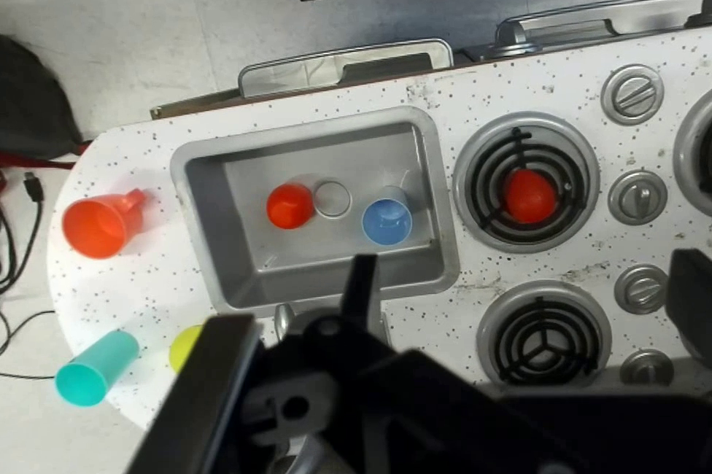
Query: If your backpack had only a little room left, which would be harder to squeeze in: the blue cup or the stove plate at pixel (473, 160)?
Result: The stove plate
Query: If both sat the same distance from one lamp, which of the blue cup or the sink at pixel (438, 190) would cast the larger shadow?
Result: The sink
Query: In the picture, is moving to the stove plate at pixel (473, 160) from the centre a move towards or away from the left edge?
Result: Away from
